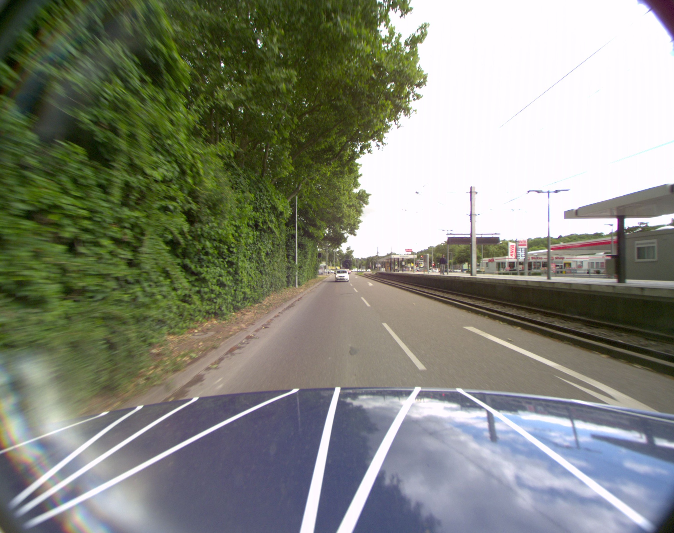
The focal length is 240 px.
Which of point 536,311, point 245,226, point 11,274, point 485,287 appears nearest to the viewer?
point 11,274

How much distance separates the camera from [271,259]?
1094cm

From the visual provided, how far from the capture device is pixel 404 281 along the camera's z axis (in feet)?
101

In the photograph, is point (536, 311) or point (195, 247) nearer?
point (195, 247)

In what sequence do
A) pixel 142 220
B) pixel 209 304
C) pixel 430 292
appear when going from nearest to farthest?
pixel 142 220 → pixel 209 304 → pixel 430 292

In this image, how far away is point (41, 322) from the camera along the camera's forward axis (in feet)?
6.64

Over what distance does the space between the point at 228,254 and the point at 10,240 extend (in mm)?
4667

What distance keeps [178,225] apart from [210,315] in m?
2.88

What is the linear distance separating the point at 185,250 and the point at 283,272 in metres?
9.76

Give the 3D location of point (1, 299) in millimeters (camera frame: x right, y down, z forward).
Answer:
(-2531, 229, 1777)

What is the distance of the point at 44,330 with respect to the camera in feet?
6.80

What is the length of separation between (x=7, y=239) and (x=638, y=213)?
12949 millimetres

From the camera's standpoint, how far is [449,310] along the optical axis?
8866mm

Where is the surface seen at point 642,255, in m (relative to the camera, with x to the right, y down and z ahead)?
(16.06, -0.71, 12.49)

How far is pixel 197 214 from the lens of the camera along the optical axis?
14.6 feet

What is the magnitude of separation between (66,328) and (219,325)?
4.02 m

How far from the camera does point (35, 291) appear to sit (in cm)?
199

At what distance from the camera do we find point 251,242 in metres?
8.30

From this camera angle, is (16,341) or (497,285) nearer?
(16,341)

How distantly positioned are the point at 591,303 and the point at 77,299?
12110 millimetres

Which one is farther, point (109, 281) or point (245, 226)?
point (245, 226)

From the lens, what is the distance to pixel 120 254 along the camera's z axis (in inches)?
115

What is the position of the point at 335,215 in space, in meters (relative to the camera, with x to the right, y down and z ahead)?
(-0.28, -5.24, 23.27)
